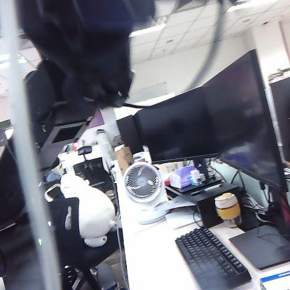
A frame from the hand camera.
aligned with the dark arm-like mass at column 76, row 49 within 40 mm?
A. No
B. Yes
A
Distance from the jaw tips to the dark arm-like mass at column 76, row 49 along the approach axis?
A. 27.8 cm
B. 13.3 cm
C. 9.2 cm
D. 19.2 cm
C
